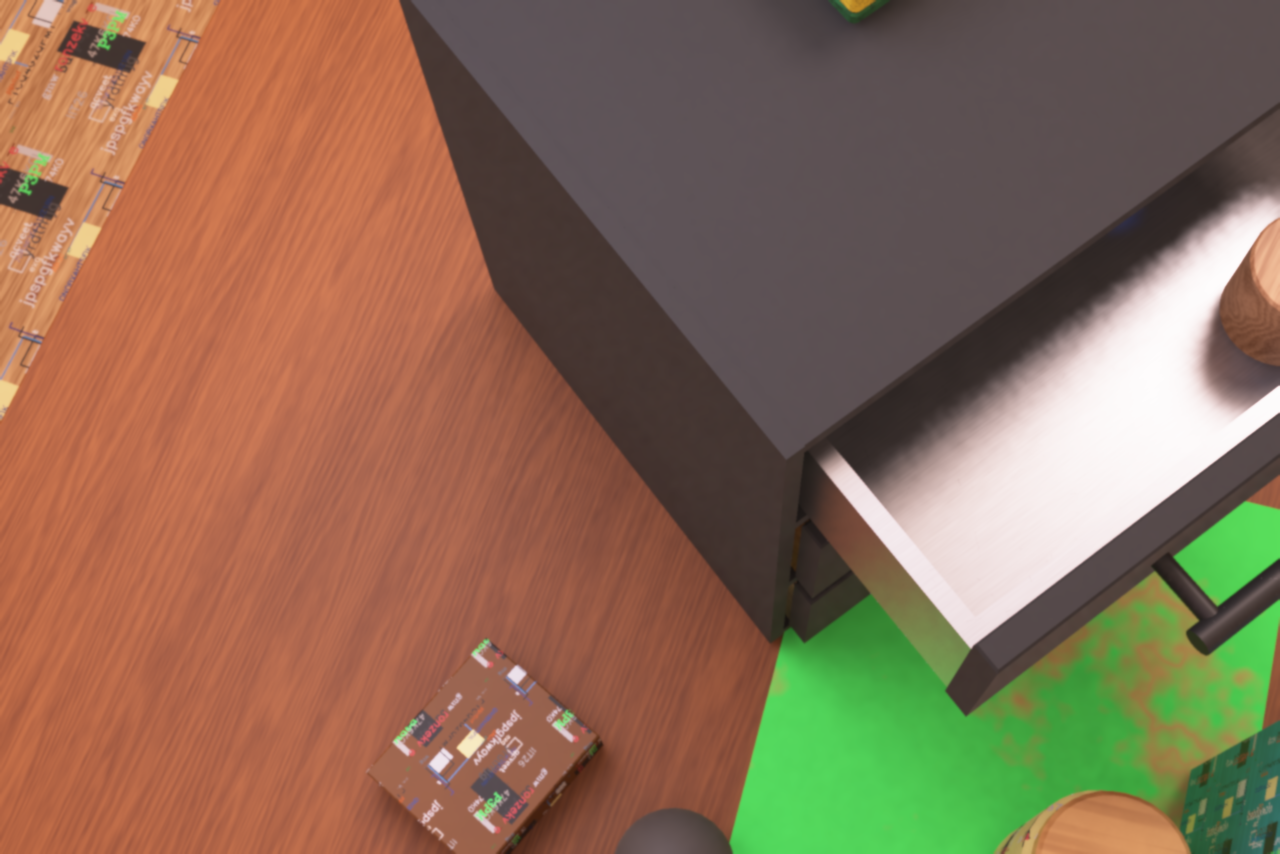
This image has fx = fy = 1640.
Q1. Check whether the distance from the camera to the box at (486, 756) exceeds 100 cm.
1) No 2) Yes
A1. 1

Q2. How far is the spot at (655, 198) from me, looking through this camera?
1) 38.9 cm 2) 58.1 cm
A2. 2

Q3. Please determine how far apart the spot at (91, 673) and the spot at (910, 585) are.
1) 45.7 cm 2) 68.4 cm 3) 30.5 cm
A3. 1

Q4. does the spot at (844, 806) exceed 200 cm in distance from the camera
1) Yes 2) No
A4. 2

